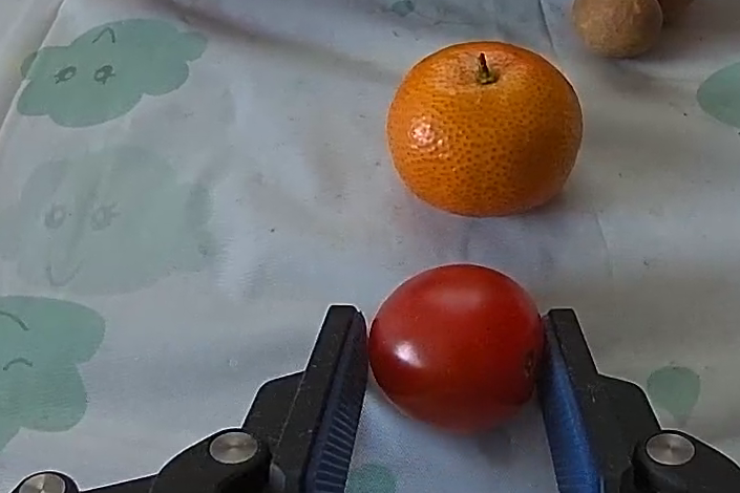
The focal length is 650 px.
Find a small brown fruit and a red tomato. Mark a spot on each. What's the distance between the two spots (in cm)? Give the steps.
Small brown fruit: pixel (616, 13), depth ~ 16.8 cm
Red tomato: pixel (459, 335), depth ~ 10.4 cm
Gap across the image ~ 8.1 cm
Depth gap = 16.8 - 10.4 = 6.4 cm
Distance = sqrt(gap across the image**2 + depth gap**2) = sqrt(8.1**2 + 6.4**2) = 10.3 cm
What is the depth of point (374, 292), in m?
0.136
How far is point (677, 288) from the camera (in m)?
0.137
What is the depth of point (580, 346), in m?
0.103
